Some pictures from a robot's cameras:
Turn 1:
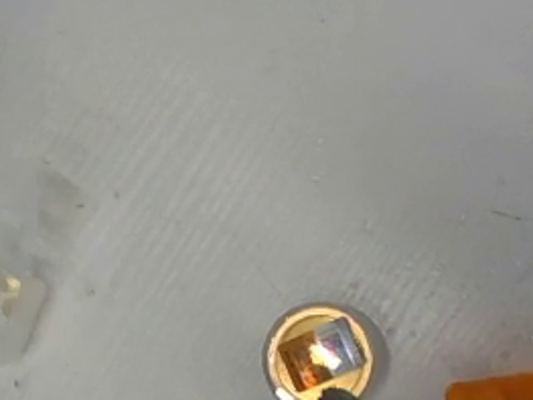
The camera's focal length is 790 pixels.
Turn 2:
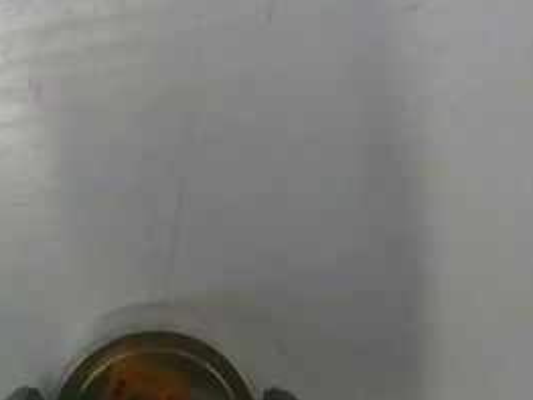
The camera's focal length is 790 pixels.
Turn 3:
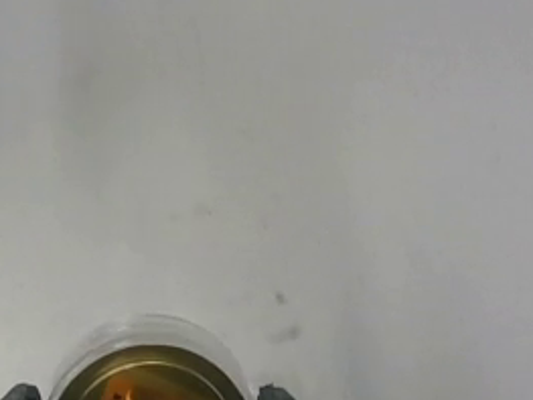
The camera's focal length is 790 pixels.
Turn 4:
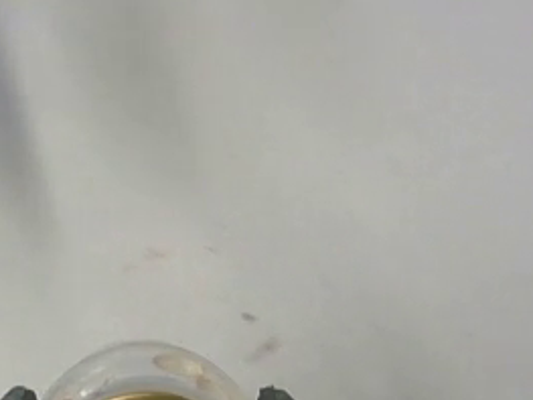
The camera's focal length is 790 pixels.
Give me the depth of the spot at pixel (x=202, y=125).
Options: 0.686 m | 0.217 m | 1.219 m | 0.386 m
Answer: 0.386 m
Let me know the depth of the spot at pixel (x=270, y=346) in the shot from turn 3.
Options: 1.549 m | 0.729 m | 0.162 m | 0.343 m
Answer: 0.343 m
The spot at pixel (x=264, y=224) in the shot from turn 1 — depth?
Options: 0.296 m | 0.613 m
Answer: 0.296 m
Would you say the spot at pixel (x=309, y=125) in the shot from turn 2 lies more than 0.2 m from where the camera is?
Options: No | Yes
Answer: No
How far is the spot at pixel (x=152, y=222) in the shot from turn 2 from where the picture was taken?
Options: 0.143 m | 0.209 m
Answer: 0.143 m
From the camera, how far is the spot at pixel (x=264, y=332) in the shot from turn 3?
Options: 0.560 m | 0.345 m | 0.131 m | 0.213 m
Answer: 0.345 m
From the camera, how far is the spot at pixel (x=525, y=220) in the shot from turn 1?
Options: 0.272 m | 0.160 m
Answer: 0.272 m
